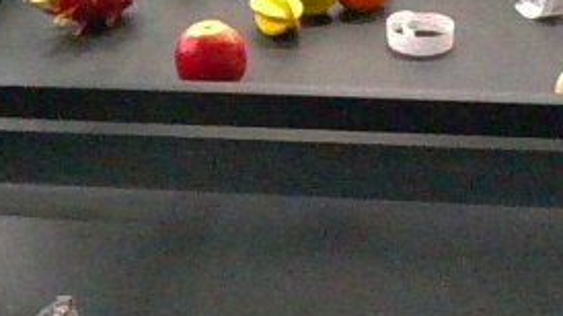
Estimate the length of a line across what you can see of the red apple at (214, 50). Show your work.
True size ~ 9.1 cm
Edges: (175, 50), (245, 50)
Size in pixels = 245 - 175 = 70 px
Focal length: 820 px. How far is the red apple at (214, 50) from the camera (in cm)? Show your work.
Depth = focal length * true size / size in pixels = 820 * 9.1 / 70 = 106.6 cm
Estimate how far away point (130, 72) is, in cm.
113.9
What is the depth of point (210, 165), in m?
0.852
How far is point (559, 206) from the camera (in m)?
0.841
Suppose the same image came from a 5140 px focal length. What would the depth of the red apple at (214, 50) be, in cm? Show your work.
Depth = focal length * true size / size in pixels = 5140 * 9.1 / 70 = 668.2 cm
